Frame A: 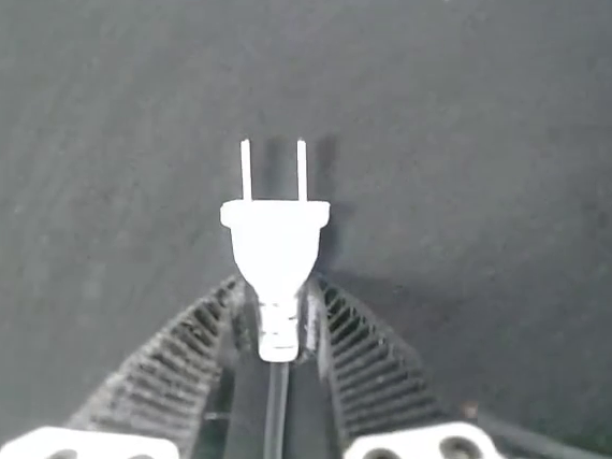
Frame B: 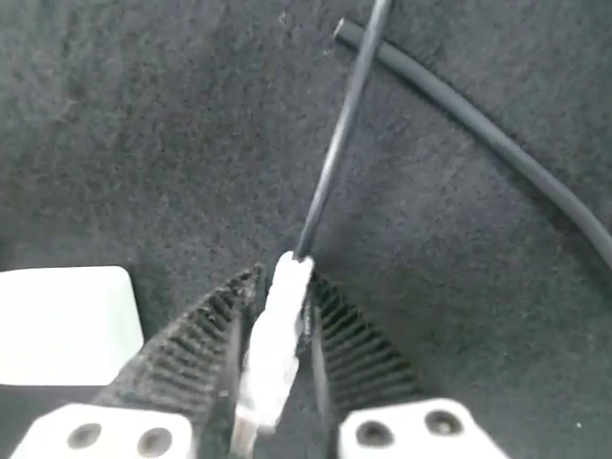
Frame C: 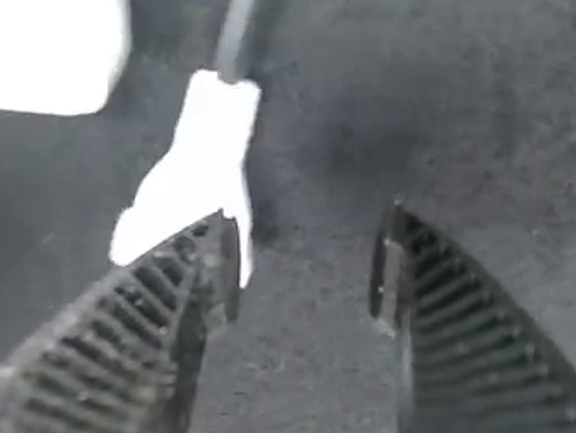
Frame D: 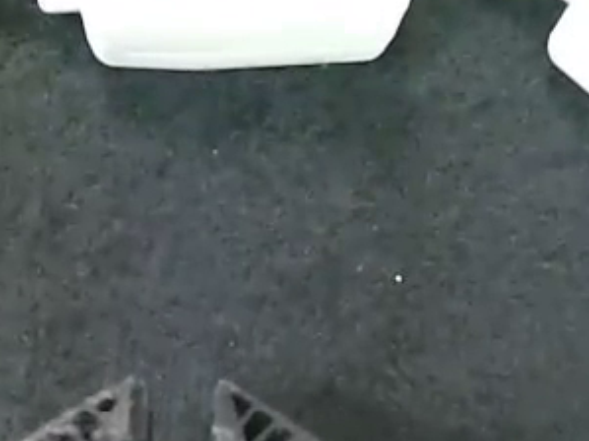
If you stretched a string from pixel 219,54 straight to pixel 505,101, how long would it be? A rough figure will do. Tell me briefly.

That's roughly 5 cm.

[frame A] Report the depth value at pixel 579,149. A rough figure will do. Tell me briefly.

The camera is 11 cm from pixel 579,149.

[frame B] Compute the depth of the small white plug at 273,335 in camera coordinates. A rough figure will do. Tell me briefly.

The depth is 11 cm.

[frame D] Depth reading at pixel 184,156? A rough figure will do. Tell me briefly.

It's about 14 cm away.

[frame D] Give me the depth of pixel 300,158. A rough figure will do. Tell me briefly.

Depth: 15 cm.

